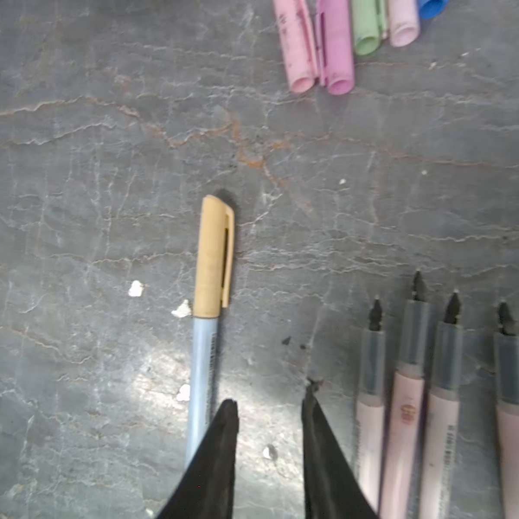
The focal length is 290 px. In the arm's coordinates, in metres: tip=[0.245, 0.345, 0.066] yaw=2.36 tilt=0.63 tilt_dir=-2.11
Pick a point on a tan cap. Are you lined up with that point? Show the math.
Tan cap: at (214, 256)
Where the gripper would land, going straight down: (282, 376)
Offset right in the image: about -0.032 m
Offset up in the image: about 0.055 m
Image right, in the arm's axes = (cos(yaw), sin(yaw)) = (cos(2.36), sin(2.36)) = (-0.710, 0.704)
Image up, in the arm's axes = (-sin(yaw), cos(yaw)) = (-0.704, -0.710)
Move = offset right * image right + offset up * image up = -0.032 * (-0.710, 0.704) + 0.055 * (-0.704, -0.710) = (-0.016, -0.062) m
Target = tip + move = (0.245, 0.345) + (-0.016, -0.062) = (0.229, 0.283) m
Distance to move = sqrt((-0.016)^2 + (-0.062)^2) = 0.064 m
Lined up (within 0.02 m)? 0.064 >= 0.02, so no
